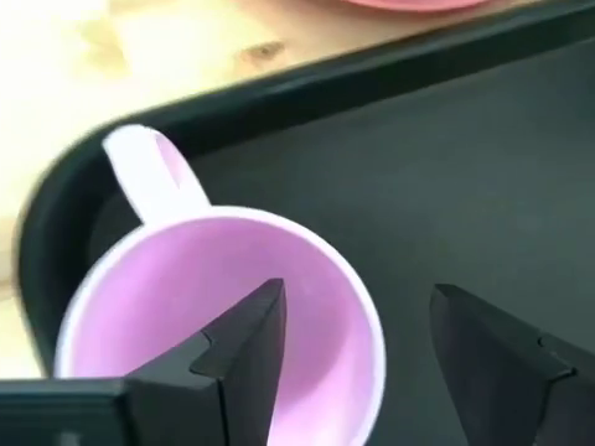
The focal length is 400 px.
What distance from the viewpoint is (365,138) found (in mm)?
211

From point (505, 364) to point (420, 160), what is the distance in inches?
6.30

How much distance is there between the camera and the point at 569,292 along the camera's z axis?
219 millimetres

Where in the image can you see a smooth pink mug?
[185,283]

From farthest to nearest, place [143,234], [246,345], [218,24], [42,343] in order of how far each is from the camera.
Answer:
[218,24] > [42,343] > [143,234] > [246,345]

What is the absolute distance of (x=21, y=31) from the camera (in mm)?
201

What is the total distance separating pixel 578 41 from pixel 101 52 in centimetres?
25.9

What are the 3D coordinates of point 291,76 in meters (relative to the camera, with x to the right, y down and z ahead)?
(-0.002, -0.070, 0.192)

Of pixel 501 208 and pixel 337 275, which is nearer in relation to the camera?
pixel 337 275

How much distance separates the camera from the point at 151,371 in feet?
0.201

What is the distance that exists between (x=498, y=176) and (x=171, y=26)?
190mm

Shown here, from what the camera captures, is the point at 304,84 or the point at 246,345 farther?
the point at 304,84

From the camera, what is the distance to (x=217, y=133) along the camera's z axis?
196 mm

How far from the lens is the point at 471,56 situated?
20.7 centimetres

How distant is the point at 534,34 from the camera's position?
20.8 centimetres

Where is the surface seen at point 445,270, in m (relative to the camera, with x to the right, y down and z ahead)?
(0.081, 0.026, 0.214)

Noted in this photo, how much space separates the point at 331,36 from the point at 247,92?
0.060 meters

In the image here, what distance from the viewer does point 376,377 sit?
0.124m
